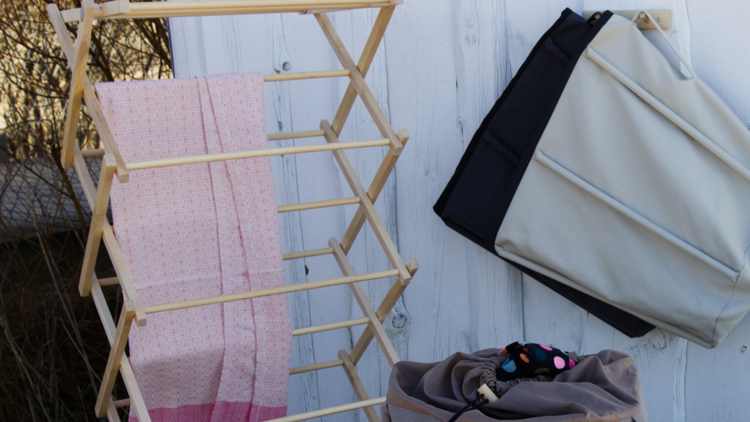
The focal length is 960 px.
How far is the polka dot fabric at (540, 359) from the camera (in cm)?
152.9
